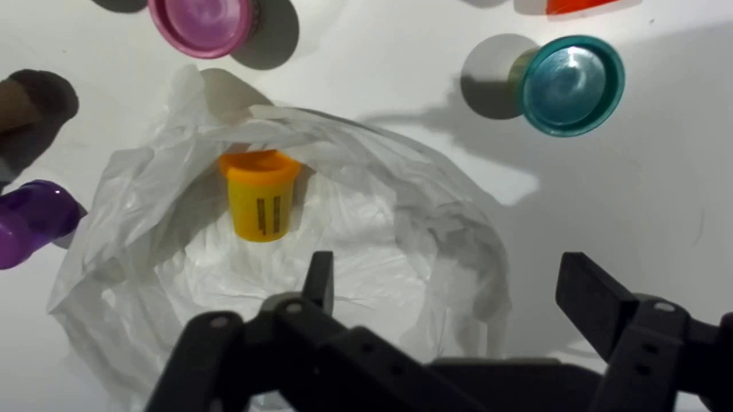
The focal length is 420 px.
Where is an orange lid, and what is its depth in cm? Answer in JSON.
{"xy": [253, 167], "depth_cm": 25.4}
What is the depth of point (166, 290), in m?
0.32
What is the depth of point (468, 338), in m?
0.28
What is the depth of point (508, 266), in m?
0.32
